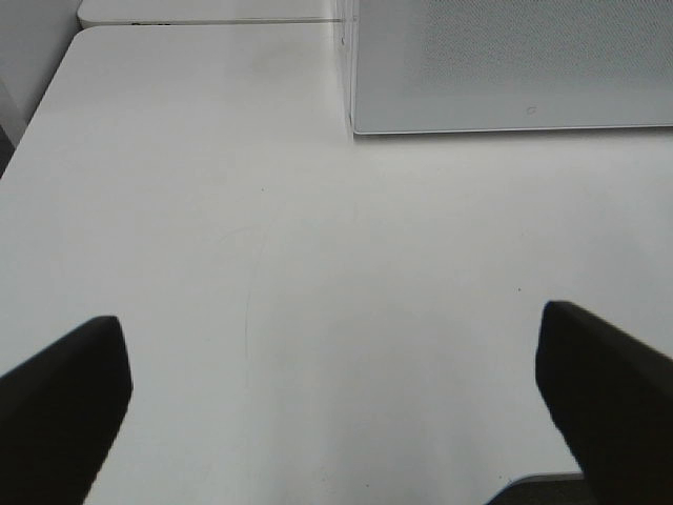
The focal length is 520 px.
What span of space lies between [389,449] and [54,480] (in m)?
0.29

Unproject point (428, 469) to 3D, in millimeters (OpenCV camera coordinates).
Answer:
(61, 155, 338)

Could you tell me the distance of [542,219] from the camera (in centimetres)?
47.4

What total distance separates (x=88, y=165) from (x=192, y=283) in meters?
0.20

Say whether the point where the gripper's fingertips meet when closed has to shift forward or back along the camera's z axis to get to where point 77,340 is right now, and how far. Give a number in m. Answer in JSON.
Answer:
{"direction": "back", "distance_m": 0.017}

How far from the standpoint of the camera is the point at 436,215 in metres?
0.48

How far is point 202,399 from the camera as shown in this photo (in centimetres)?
36.9

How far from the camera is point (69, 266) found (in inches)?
17.54

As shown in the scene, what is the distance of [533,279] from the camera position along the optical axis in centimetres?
43.2

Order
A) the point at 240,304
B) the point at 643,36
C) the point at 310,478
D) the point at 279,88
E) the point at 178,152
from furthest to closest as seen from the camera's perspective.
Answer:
the point at 279,88, the point at 178,152, the point at 643,36, the point at 240,304, the point at 310,478

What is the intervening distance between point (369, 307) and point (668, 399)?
0.34m

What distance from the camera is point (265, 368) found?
383mm

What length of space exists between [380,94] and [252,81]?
197 millimetres

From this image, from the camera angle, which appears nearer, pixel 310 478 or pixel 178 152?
pixel 310 478

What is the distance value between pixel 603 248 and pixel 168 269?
0.37 meters

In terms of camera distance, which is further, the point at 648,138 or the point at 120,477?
the point at 648,138

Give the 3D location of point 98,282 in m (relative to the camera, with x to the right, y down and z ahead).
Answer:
(-0.197, 0.044, 0.435)

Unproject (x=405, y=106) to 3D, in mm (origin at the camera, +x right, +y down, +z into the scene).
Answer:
(69, -120, 506)

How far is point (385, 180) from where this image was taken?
1.672 feet

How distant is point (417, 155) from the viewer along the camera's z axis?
1.747 ft

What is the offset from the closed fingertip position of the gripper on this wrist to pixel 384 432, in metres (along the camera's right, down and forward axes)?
(0.034, 0.106, 0.232)

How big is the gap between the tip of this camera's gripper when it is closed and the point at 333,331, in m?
0.29

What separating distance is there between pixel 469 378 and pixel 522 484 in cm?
7.3

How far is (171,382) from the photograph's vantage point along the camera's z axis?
377 millimetres

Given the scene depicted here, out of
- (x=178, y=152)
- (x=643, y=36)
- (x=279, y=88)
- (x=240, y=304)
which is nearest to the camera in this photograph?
(x=240, y=304)

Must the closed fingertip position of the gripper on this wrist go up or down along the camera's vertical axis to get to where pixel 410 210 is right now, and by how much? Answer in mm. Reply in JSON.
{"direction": "up", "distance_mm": 49}
